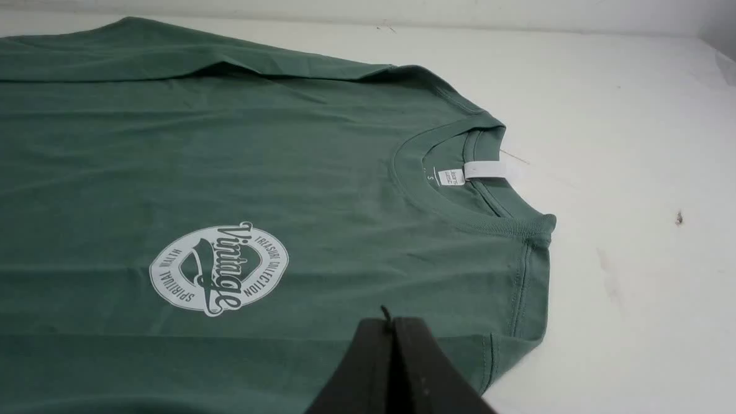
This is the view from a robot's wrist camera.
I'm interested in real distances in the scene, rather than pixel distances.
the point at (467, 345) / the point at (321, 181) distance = 17.1 centimeters
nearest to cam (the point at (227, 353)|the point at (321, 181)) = The point at (227, 353)
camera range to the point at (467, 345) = 29.9 centimeters
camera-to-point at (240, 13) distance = 76.7 centimeters
